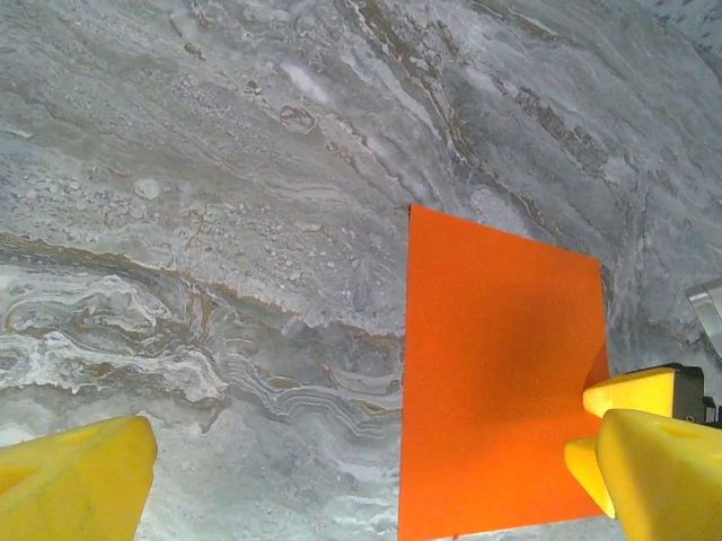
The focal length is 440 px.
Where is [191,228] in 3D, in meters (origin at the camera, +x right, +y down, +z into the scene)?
(-0.086, -0.021, 0.216)

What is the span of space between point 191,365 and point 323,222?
0.339 ft

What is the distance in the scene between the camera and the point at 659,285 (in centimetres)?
41.6

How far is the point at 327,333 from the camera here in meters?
0.24

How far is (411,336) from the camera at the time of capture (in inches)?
10.49

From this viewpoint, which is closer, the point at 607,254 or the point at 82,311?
the point at 82,311

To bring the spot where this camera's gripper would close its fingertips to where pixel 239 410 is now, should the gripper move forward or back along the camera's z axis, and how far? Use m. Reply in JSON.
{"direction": "forward", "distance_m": 0.117}

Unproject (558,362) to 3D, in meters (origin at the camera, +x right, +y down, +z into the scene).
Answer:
(0.143, 0.068, 0.327)

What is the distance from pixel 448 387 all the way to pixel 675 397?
162 mm

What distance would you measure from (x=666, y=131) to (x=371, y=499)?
1.643 ft

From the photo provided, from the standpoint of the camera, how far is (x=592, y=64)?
436 millimetres

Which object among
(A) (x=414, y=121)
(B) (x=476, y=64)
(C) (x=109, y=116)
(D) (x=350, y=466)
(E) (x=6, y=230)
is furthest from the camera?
(B) (x=476, y=64)

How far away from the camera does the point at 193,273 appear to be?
21.2cm

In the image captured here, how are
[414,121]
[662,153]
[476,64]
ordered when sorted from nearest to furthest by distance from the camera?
1. [414,121]
2. [476,64]
3. [662,153]

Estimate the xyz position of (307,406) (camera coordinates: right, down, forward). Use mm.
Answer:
(-30, 69, 227)

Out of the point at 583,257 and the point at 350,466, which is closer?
the point at 350,466

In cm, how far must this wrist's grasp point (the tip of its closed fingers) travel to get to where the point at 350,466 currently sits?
15.5

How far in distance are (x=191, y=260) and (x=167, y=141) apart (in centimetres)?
6.1

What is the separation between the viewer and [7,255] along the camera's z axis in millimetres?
178

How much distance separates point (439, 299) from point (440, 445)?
88 mm

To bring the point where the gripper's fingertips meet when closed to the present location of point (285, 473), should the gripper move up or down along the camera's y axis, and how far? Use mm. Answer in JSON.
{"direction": "down", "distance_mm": 64}

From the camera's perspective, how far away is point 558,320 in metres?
0.34

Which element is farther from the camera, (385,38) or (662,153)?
(662,153)

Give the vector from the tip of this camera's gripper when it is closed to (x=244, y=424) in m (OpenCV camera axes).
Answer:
(-0.060, 0.038, 0.117)

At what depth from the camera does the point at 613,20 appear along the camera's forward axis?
476mm

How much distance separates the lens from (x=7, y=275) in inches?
6.95

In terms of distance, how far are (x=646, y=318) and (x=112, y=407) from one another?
0.42 m
